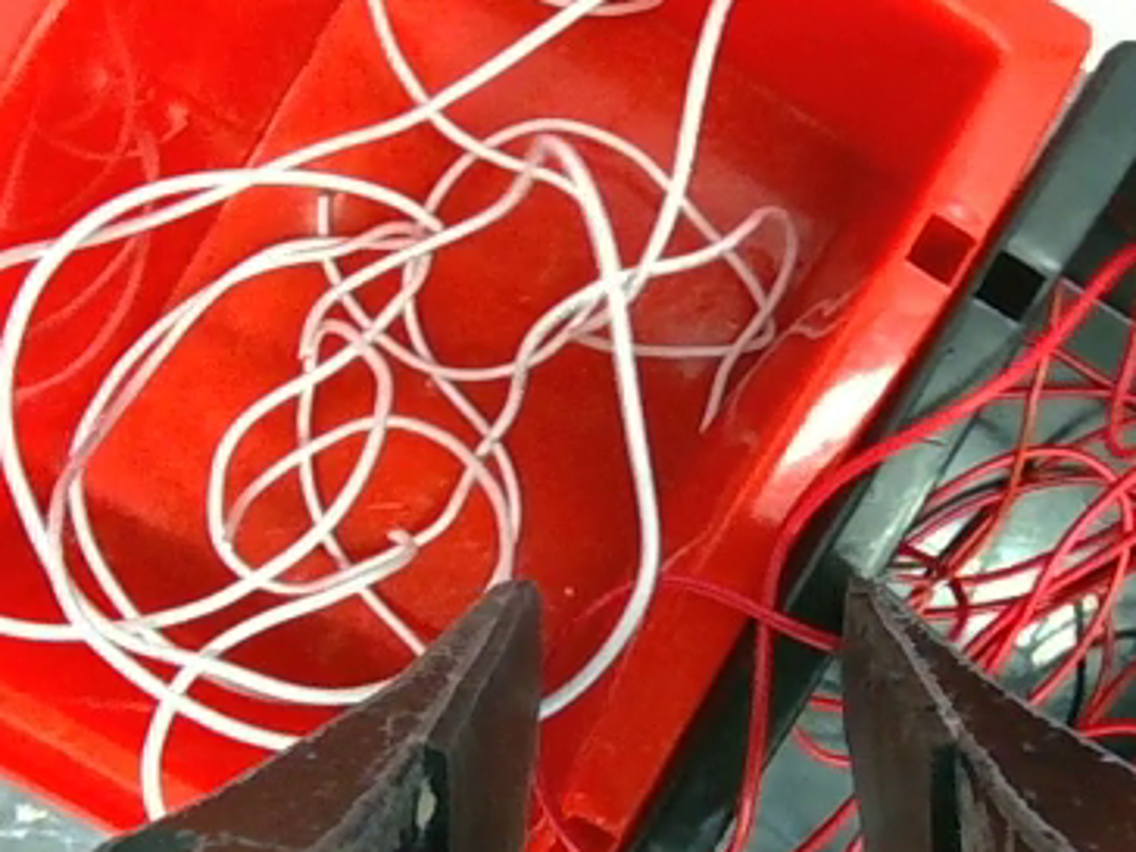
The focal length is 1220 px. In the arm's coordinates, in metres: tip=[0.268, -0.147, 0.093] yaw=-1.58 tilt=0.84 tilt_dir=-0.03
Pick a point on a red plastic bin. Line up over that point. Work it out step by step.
Red plastic bin: at (166, 23)
Going straight down, the gripper lands at: (686, 610)
Offset right in the image ≈ -0.073 m
Offset up in the image ≈ 0.080 m
Image right, in the arm's axes = (cos(yaw), sin(yaw)) = (cos(-1.58), sin(-1.58)) = (-0.009, -1.000)
Image up, in the arm's axes = (-sin(yaw), cos(yaw)) = (1.000, -0.009)
Move = offset right · image right + offset up · image up = -0.073 · (-0.009, -1.000) + 0.080 · (1.000, -0.009) = (0.081, 0.072) m
Target = tip + move = (0.268, -0.147) + (0.081, 0.072) = (0.349, -0.075) m
Length of the move = √(0.081² + 0.072²) = 0.108 m
Lined up to begin with (within 0.02 m)? 0.108 ≥ 0.02, so no
